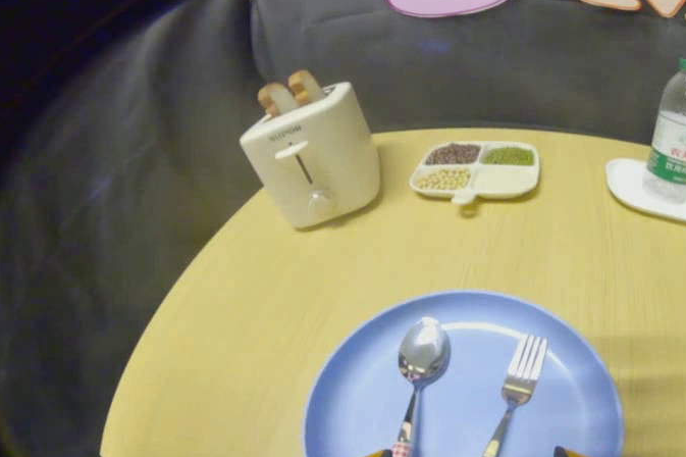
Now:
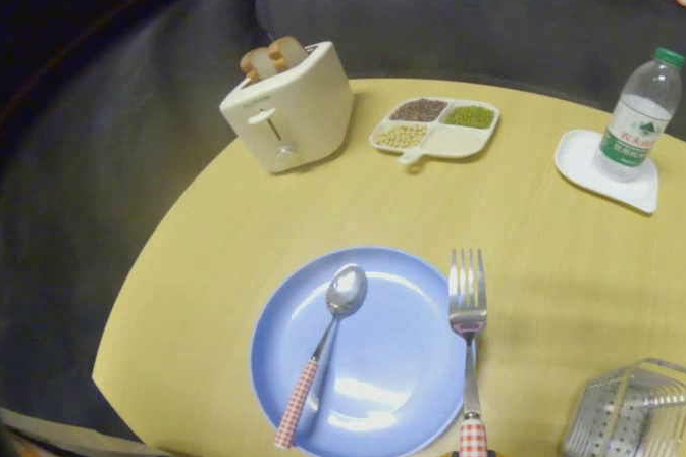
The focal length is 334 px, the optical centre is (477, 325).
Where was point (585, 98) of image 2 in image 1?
[604, 131]
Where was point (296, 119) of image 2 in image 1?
[328, 158]
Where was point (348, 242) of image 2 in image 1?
[411, 293]
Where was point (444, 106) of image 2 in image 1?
[479, 149]
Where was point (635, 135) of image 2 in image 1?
[684, 149]
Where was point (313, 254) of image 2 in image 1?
[370, 312]
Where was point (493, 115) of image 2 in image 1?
[532, 153]
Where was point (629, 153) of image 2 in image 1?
[681, 170]
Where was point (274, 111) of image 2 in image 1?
[305, 145]
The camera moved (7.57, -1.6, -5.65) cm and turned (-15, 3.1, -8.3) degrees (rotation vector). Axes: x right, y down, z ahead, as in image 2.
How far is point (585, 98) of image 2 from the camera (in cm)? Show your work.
Same point in image 1: (604, 131)
Lens distortion: too large to triangulate
Estimated depth ≈ 43.9 cm
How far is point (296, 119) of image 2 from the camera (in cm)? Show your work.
Same point in image 1: (328, 158)
Lens distortion: too large to triangulate
Estimated depth ≈ 27.8 cm
